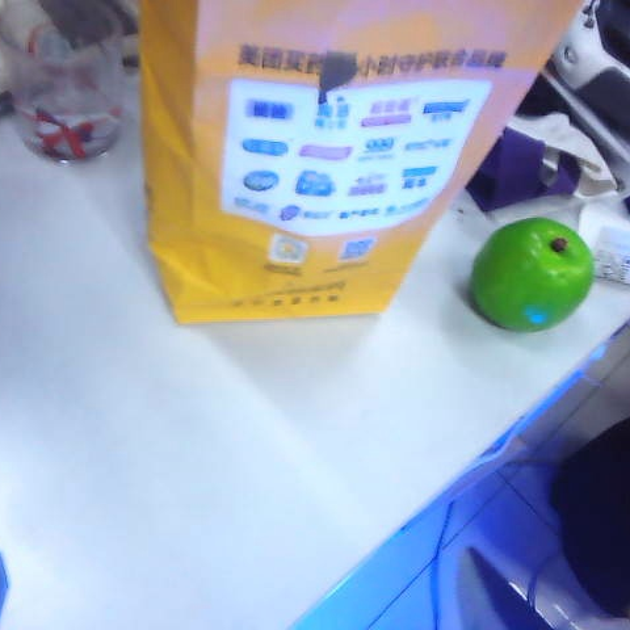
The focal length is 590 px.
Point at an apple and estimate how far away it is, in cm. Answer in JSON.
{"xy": [532, 268], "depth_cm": 40.1}
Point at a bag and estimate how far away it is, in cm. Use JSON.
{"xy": [316, 130], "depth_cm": 25.4}
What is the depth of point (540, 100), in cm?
55.3
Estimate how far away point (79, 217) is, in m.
0.42
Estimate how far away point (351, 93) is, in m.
0.24
